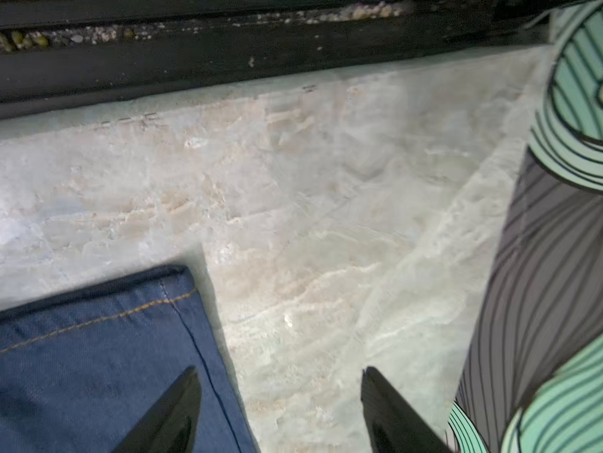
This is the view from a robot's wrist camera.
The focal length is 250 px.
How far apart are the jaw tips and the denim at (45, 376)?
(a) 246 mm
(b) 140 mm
b
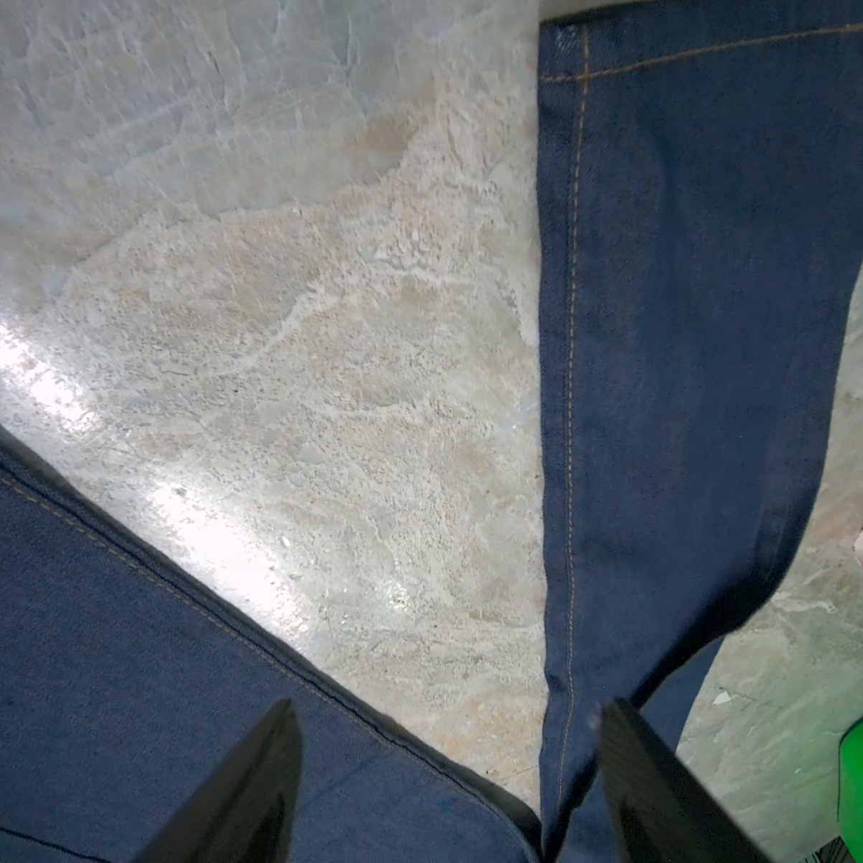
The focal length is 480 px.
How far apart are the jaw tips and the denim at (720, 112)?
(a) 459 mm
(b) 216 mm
b
